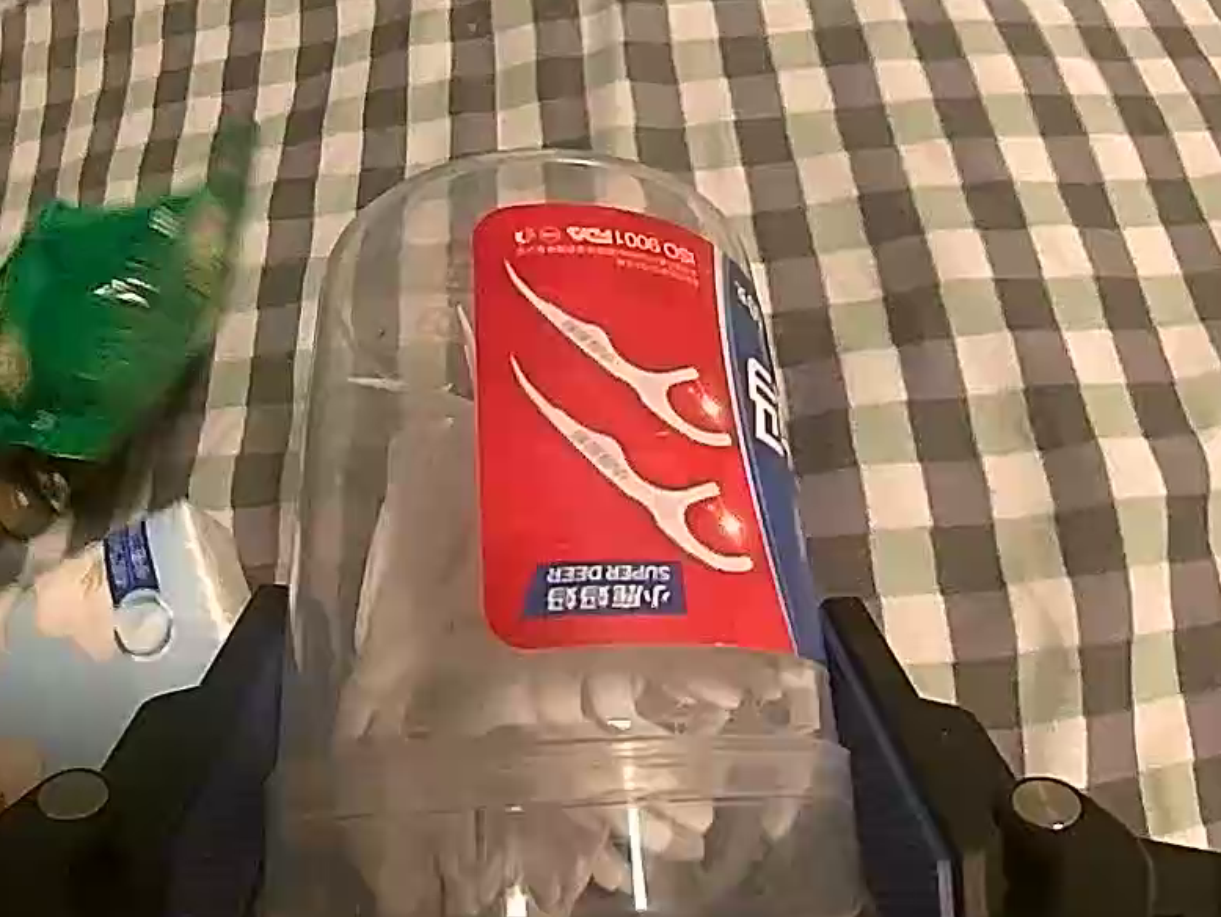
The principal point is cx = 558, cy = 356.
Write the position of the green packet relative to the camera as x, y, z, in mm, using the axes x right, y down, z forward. (-76, -6, 144)
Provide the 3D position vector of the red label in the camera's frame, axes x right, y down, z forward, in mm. (5, 11, 97)
